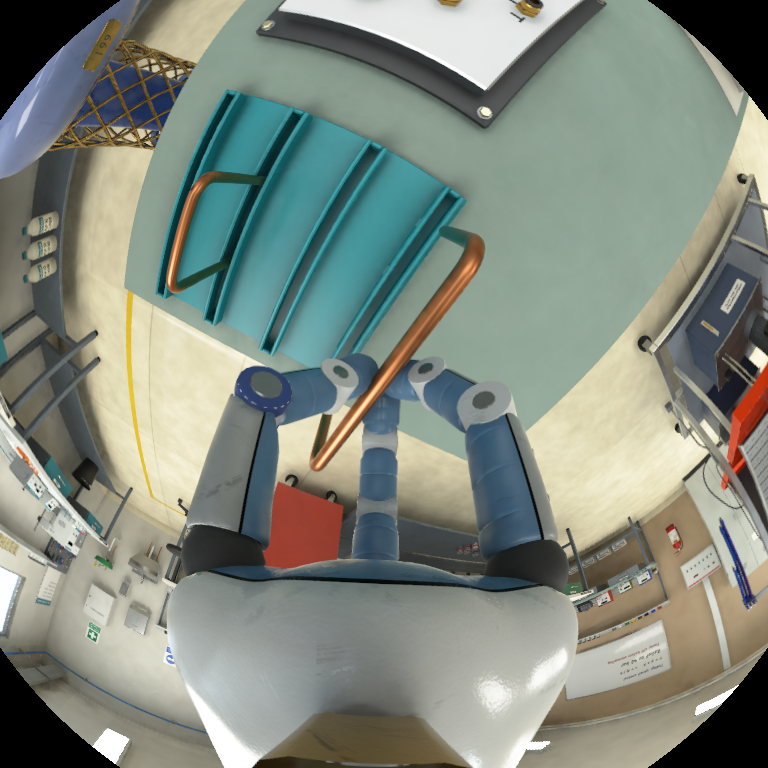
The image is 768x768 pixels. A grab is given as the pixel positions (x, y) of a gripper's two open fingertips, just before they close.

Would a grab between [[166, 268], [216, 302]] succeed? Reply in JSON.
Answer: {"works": true}

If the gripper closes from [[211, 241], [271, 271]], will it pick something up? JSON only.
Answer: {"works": false, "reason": "finger_hits_object"}

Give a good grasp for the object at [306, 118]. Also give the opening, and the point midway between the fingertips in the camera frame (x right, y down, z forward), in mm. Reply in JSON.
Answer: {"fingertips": [[195, 216], [222, 224]], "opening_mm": 24, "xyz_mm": [-116, -109, 139]}

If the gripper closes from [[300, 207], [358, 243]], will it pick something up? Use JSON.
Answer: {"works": true}

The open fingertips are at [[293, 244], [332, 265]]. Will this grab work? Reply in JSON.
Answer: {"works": true}

